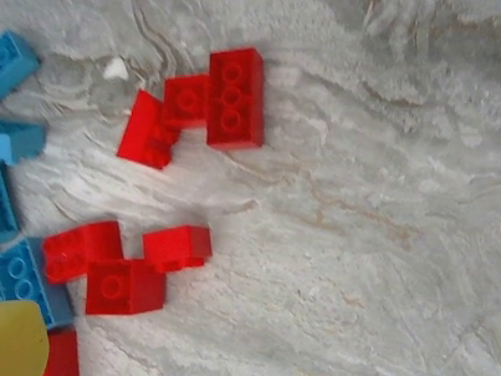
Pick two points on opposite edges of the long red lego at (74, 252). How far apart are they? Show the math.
True size ≈ 5.2 cm
Endpoints: (45, 263), (120, 236)
Apparent size = sqrt((120 - 45)^2 + (263 - 236)^2) = 80 px
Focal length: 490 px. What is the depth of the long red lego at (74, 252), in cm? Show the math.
Distance from the camera = focal length * true size / apparent size = 490 * 5.2 / 80 = 31.9 cm
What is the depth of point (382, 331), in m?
0.275
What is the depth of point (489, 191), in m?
0.277
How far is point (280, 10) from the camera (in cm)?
34.3
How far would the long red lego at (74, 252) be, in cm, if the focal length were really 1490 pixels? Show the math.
Distance from the camera = focal length * true size / apparent size = 1490 * 5.2 / 80 = 96.8 cm
